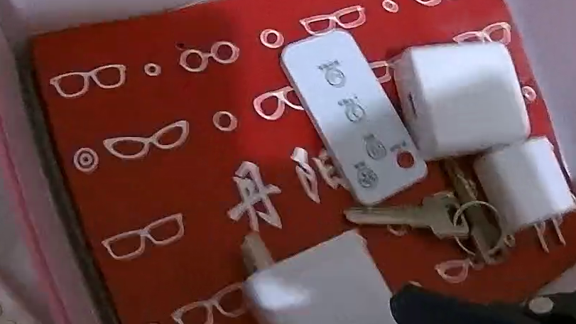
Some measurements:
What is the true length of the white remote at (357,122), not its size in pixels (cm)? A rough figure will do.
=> 8 cm, roughly.
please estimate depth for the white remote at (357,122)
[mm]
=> That's 235 mm.
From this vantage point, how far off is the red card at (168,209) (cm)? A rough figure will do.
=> Its depth is about 20 cm.
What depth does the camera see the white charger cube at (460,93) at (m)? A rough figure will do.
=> Looks like 0.24 m.
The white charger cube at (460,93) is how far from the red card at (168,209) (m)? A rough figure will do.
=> Straight line: 0.14 m.
